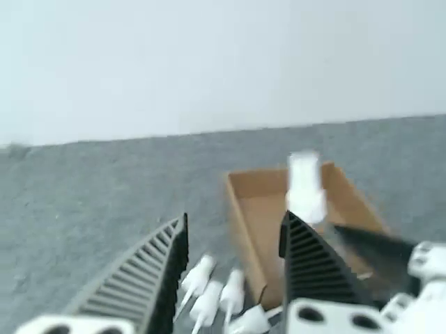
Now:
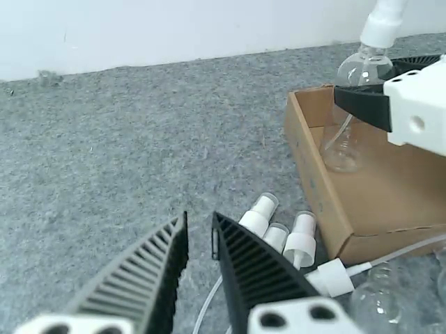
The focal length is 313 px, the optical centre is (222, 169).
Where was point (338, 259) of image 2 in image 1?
[260, 305]
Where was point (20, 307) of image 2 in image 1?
out of view
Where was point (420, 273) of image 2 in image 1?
hidden
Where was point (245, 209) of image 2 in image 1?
[190, 266]
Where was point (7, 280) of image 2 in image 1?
out of view
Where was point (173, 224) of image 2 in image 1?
on the gripper
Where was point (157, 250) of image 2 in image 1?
on the gripper
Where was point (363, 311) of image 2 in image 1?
out of view
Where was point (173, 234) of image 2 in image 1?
on the gripper
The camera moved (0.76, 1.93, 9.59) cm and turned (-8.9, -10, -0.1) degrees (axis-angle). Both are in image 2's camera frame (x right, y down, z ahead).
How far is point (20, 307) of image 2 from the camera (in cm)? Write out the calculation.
Same point in image 1: out of view, so can't triangulate
Depth ≈ 26.9 cm
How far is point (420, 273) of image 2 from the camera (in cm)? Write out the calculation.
Same point in image 1: hidden, so can't triangulate
Depth ≈ 25.4 cm
